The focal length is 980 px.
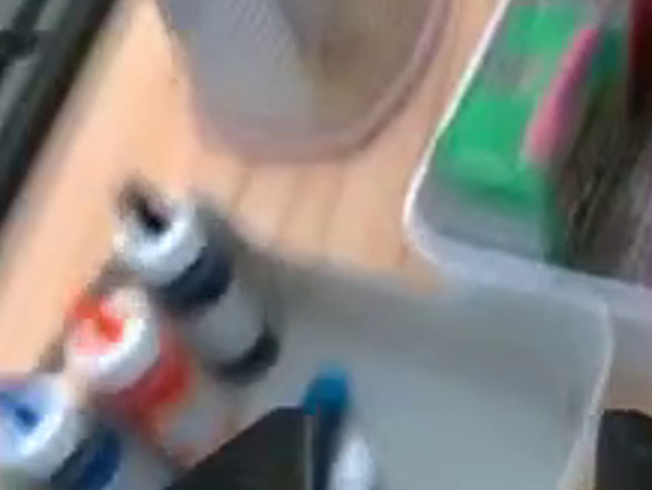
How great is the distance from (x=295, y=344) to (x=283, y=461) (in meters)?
0.34

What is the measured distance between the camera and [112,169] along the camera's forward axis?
52.9cm

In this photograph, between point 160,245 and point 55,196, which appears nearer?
point 160,245

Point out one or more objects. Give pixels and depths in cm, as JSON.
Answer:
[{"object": "tiny blue-capped bottle", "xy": [341, 482], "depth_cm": 37.6}]

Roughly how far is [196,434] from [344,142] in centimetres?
17.5

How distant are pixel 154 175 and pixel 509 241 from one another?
25.2cm

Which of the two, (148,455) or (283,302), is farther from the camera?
(283,302)

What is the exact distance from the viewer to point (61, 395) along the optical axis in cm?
33.8

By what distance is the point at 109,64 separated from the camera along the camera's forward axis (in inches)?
22.87

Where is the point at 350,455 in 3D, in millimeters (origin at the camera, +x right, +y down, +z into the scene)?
(10, 83, 382)

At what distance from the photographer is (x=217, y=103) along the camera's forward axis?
503 mm

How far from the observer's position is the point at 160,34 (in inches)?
23.02

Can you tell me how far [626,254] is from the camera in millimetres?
329

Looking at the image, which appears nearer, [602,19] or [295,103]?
[602,19]

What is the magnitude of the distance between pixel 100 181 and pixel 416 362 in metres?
0.22

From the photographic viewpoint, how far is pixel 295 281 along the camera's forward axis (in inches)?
15.79

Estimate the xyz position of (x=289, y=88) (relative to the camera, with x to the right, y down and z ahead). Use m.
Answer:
(-0.017, -0.074, 0.472)

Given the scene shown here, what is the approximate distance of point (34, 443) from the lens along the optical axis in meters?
0.33
